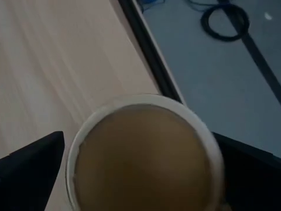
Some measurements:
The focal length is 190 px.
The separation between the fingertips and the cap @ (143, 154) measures 0.034 m.
